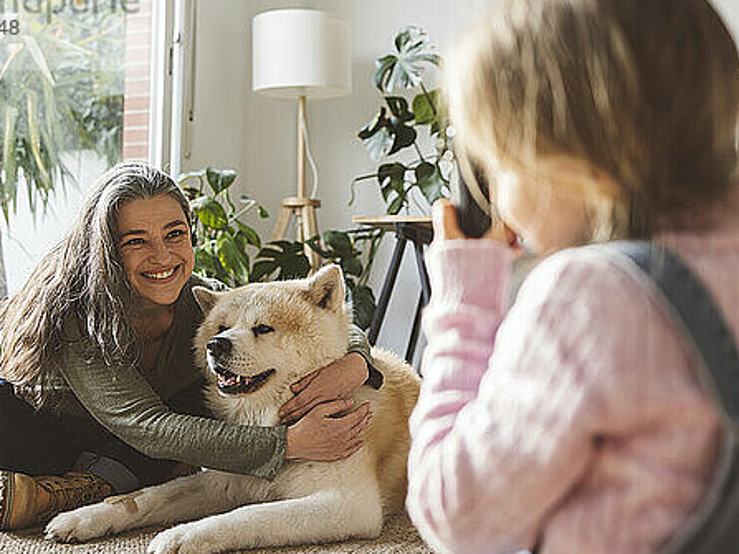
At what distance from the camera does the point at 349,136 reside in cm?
419

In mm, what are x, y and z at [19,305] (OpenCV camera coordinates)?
(-686, 55, 1938)

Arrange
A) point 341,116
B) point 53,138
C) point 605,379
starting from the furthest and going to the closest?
point 341,116 > point 53,138 > point 605,379

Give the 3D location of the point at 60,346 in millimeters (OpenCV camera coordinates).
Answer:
(-577, 130, 1848)

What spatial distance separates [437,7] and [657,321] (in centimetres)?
373

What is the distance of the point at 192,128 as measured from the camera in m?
3.88

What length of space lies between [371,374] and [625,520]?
1423 mm

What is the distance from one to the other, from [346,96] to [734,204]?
12.0ft

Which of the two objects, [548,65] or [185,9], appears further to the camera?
[185,9]

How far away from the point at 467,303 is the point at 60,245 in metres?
1.41

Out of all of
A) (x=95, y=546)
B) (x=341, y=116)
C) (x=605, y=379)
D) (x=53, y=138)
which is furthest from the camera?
(x=341, y=116)

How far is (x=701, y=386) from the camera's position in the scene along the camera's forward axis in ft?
1.85

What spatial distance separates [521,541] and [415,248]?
10.4ft

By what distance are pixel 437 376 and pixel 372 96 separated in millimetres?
3557

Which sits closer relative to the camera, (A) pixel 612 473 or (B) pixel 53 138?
(A) pixel 612 473

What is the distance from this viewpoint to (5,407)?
75.9 inches

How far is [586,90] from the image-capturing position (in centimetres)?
60

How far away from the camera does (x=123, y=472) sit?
6.63ft

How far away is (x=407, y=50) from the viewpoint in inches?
150

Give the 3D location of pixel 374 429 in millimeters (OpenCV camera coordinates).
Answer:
(10, 300, 1933)

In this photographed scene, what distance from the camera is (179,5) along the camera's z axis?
381cm

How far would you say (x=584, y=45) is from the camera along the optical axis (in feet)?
1.96
